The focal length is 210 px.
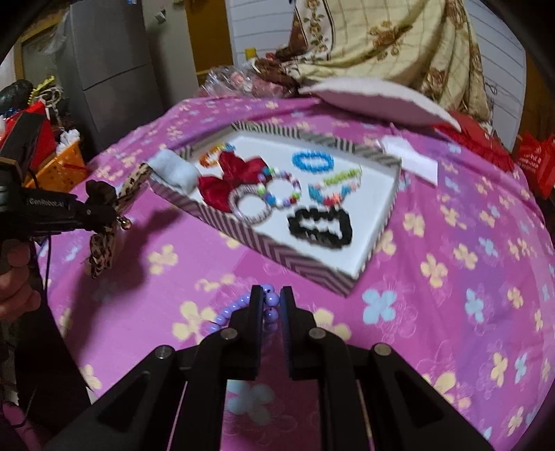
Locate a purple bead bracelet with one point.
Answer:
(235, 306)

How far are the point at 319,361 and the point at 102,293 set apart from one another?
0.25 metres

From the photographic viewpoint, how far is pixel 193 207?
0.789ft

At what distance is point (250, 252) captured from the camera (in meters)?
0.22

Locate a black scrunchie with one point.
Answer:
[319, 226]

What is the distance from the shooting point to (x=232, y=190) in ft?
0.88

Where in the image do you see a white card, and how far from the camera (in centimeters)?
(413, 156), 29.5 centimeters

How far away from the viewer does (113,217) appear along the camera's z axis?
183 mm

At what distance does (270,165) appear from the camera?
12.71 inches

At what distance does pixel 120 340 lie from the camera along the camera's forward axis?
15.6 cm

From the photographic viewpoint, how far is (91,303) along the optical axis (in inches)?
7.19

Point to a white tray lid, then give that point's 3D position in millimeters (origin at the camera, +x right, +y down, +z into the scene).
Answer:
(375, 99), at (260, -334, 386)

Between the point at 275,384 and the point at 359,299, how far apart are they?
101 mm

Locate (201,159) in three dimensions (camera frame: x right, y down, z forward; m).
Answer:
(-0.122, -0.144, 0.360)

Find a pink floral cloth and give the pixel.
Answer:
(451, 278)

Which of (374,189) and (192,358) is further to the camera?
(374,189)

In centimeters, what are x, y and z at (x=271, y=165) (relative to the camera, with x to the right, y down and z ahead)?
(0.5, -11.4, 32.3)

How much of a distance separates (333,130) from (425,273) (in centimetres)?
37.4

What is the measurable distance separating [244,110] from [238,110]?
0.03 meters

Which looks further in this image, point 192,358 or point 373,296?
point 373,296

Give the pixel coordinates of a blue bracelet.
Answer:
[312, 161]

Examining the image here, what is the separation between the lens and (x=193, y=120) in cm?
58.1

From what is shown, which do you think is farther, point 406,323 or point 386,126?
point 386,126
